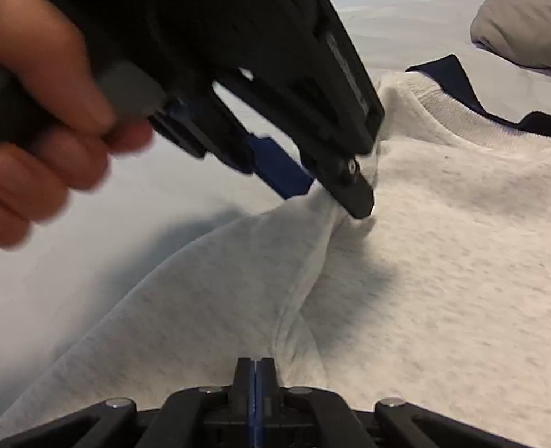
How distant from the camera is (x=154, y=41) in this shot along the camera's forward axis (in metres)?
0.109

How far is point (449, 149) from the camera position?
0.752 ft

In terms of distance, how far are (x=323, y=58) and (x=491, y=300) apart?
0.395 ft

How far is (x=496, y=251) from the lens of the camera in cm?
17.9

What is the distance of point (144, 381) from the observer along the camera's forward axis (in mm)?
141

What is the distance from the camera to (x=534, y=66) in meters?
0.364

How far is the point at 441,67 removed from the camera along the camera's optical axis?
258 mm

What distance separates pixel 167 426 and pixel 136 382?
0.075m

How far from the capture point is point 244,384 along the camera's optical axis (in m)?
0.106

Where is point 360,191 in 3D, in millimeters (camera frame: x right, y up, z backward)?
(35, 14, -174)

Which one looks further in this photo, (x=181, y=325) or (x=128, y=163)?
(x=128, y=163)

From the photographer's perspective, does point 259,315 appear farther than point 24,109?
Yes

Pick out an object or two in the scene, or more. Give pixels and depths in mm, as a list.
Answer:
- sweatshirt [494,257]: 177 mm

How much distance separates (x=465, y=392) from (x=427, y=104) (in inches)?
7.05

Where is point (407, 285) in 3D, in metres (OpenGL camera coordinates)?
(0.057, -0.026, -0.175)

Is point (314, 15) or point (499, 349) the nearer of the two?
point (314, 15)

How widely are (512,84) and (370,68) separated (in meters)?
0.137

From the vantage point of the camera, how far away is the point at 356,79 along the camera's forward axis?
0.126 metres
